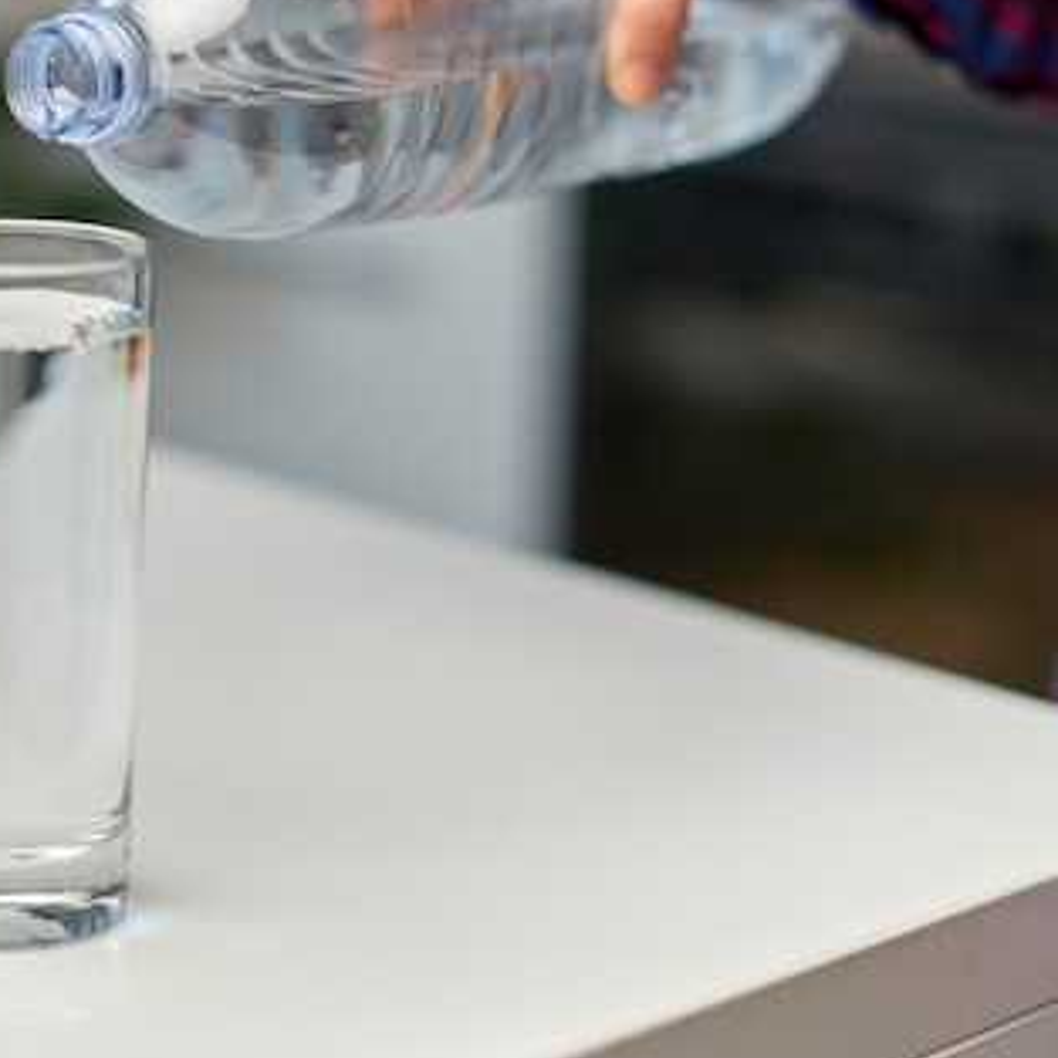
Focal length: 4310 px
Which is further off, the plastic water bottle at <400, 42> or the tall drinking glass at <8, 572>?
the plastic water bottle
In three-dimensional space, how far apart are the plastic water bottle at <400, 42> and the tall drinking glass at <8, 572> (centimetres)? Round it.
~30 cm
